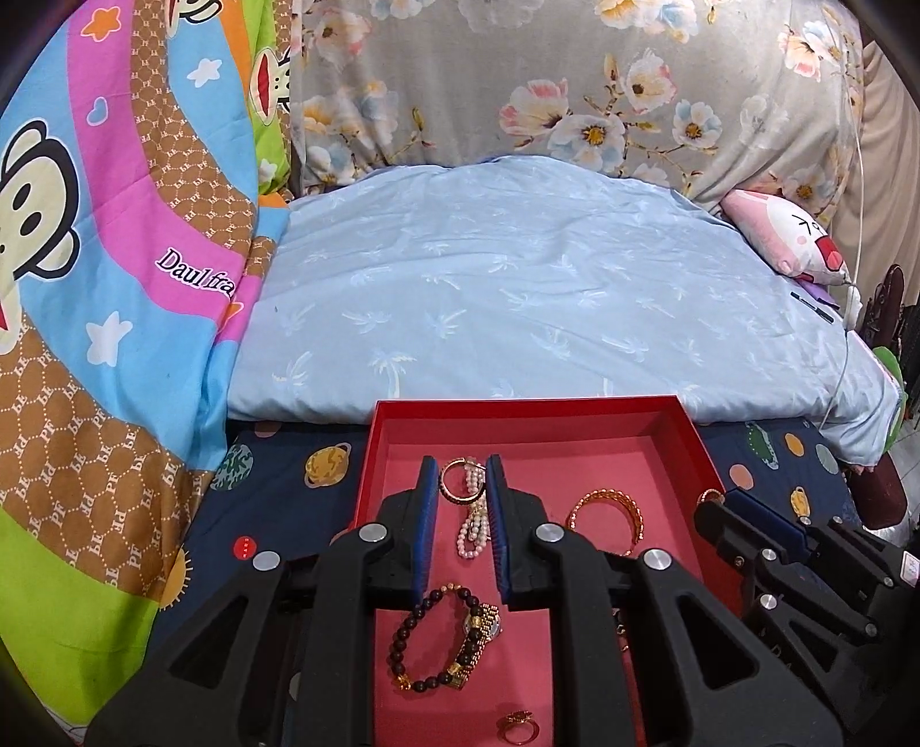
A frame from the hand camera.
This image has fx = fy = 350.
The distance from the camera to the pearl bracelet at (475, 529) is 8 inches.
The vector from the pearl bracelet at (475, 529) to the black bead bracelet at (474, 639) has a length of 3 inches.
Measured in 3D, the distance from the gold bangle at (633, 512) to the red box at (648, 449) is 3 inches.
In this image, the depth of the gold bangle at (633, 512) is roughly 9 inches.
